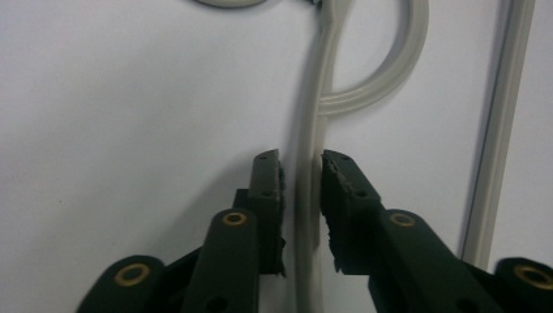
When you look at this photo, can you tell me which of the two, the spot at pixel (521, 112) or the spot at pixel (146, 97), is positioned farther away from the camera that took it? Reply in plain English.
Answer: Of the spot at pixel (521, 112) and the spot at pixel (146, 97), the one with the larger depth is the spot at pixel (521, 112).
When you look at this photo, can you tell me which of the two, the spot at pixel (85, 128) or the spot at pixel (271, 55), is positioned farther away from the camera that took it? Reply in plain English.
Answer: Of the spot at pixel (85, 128) and the spot at pixel (271, 55), the one with the larger depth is the spot at pixel (271, 55).
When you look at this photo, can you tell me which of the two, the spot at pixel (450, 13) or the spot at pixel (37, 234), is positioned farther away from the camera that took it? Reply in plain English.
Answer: Of the spot at pixel (450, 13) and the spot at pixel (37, 234), the one with the larger depth is the spot at pixel (450, 13).
